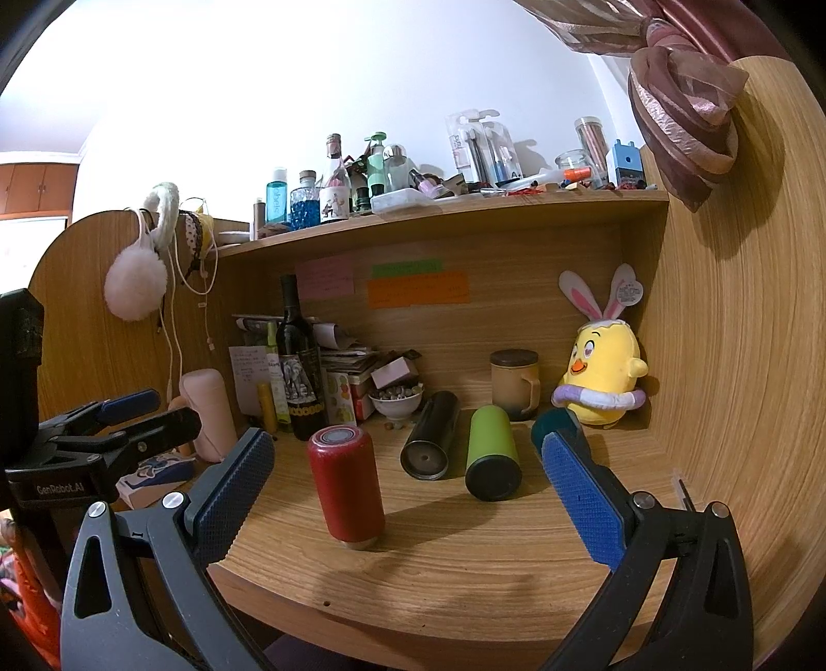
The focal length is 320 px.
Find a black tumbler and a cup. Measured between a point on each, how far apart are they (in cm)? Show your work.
Black tumbler: at (428, 443), depth ~ 40.0 cm
Cup: at (514, 369), depth ~ 52.4 cm
Difference in the image plane ~ 17.8 cm
Depth difference = 52.4 - 40.0 = 12.4 cm
Total distance = sqrt(difference in the image plane**2 + depth difference**2) = sqrt(17.8**2 + 12.4**2) = 21.7 cm
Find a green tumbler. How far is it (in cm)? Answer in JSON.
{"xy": [491, 474], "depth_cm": 33.4}
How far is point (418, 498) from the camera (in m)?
0.366
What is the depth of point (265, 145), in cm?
67.3
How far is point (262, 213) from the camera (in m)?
0.502
